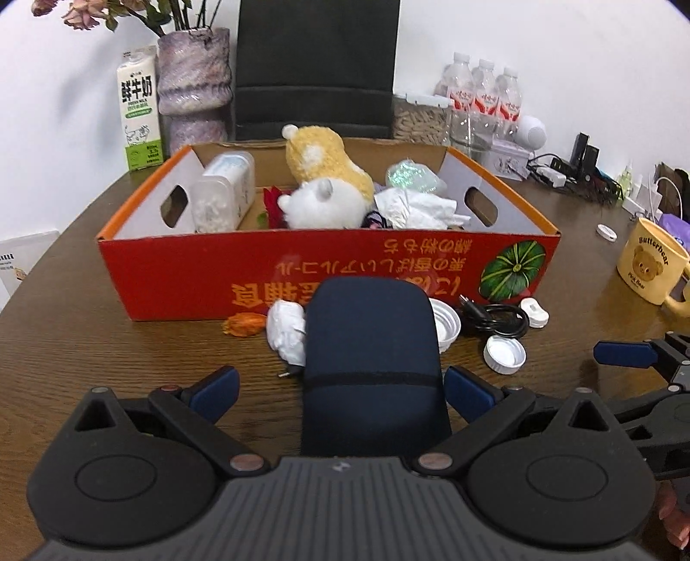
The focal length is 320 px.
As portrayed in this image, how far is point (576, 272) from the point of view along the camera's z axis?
0.981ft

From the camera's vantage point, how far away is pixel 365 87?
17.34 inches

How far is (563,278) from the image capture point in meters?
0.286

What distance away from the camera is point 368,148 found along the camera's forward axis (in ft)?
1.193

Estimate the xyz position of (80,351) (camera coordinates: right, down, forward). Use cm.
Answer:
(-19.4, 4.6, 17.6)

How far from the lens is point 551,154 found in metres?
0.588

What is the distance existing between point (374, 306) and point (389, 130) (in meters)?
0.435

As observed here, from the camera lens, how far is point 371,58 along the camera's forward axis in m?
0.408

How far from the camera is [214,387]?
112 mm

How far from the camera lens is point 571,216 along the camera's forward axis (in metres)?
0.436

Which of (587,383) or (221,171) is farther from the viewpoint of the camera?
(221,171)

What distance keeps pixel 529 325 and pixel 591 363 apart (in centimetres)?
7.0

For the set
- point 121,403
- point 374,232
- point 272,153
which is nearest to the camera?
point 121,403

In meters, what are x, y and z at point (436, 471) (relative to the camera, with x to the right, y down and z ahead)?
(0.019, 0.038, 0.057)

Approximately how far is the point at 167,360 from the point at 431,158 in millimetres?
369

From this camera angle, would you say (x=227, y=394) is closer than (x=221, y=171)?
Yes

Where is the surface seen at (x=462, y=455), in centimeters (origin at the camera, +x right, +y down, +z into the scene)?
(2.7, 3.7, 6.2)

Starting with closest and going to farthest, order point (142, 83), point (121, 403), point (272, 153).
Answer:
1. point (121, 403)
2. point (272, 153)
3. point (142, 83)

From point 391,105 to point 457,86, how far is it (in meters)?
0.172

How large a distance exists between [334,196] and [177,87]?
1.246 feet

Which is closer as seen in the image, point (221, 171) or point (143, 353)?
point (143, 353)

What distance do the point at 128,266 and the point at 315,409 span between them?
14.4 centimetres

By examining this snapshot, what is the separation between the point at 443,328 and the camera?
0.661ft
